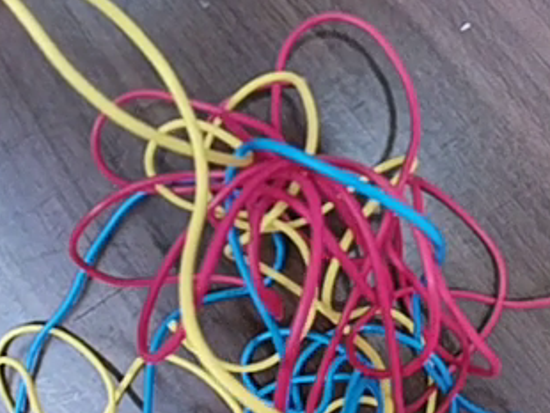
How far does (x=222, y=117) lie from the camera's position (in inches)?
5.86

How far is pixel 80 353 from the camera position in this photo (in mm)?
158

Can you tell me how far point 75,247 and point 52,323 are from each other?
22mm

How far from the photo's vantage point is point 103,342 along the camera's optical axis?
6.20 inches

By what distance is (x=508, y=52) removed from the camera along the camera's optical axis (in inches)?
6.02

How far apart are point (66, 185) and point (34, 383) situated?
0.191 feet

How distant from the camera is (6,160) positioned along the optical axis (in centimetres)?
15.8

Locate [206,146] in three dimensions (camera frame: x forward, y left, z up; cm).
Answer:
(14.4, 1.6, 1.5)

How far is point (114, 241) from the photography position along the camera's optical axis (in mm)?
157

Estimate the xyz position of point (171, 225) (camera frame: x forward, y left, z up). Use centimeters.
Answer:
(15.7, 2.7, -0.5)

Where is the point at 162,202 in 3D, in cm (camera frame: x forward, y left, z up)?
(15.7, 3.0, 0.1)

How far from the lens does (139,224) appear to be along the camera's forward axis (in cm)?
15.7

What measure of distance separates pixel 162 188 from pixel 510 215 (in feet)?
0.299

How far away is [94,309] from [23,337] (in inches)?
0.95

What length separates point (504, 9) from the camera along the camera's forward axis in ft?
0.501

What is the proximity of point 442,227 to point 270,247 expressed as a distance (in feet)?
0.148

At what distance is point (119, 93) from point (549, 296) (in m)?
0.130

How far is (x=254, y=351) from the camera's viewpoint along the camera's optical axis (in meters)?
0.155
